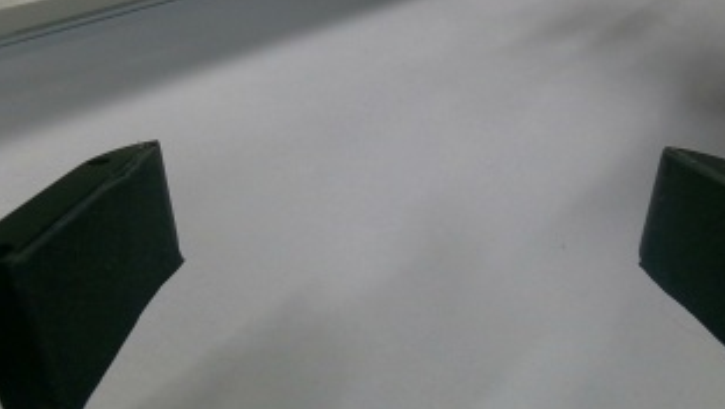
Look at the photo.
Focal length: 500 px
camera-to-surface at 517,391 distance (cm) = 13.6
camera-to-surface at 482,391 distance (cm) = 13.5
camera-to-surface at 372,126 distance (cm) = 18.7
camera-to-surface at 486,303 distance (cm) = 15.1
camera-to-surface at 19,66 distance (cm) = 17.3
